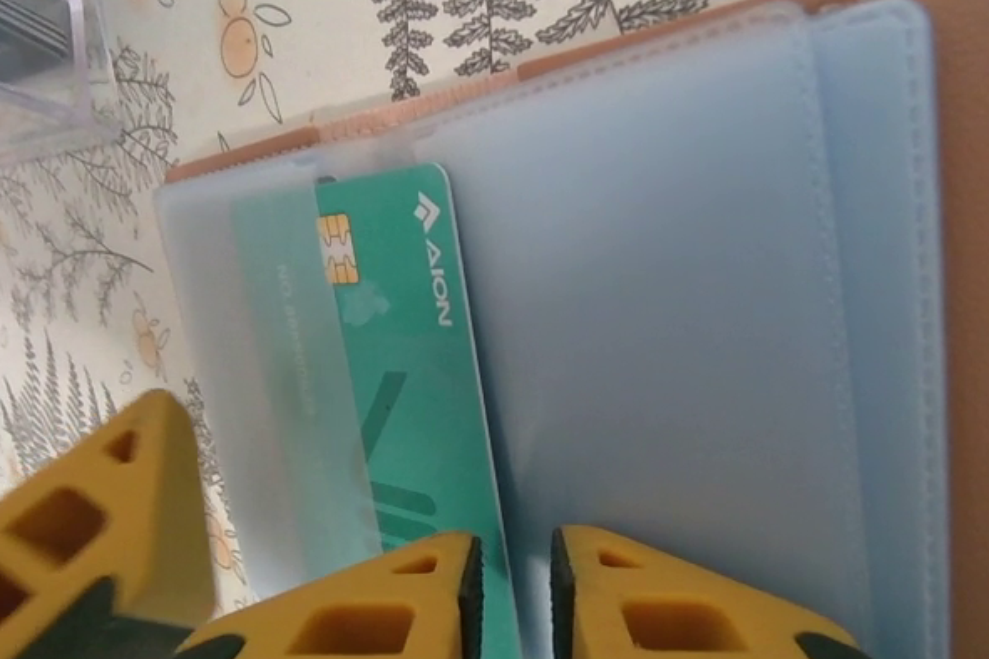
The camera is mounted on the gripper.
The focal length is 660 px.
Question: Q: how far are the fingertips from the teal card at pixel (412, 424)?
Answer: approximately 26 mm

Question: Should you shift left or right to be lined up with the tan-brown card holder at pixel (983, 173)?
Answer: right

